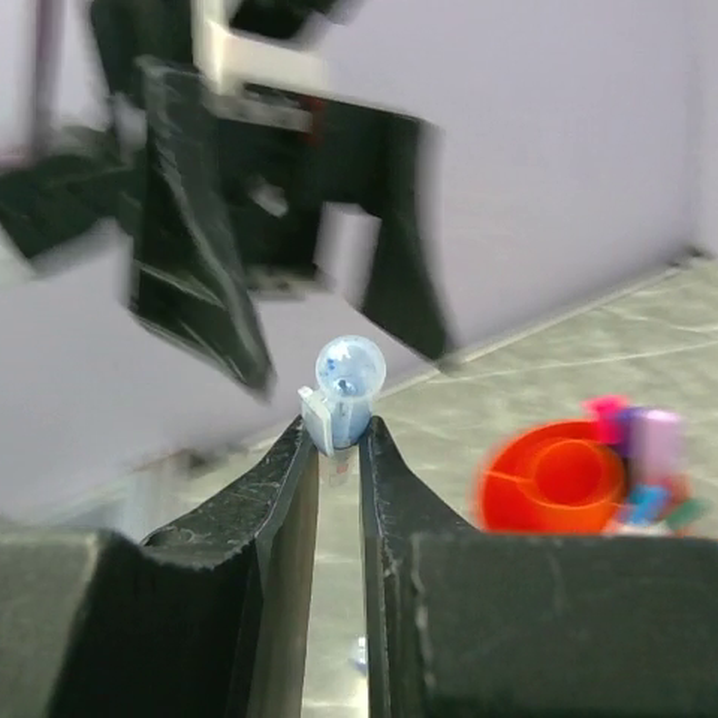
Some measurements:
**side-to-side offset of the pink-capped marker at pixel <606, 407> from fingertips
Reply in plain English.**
Maybe 194 millimetres right.

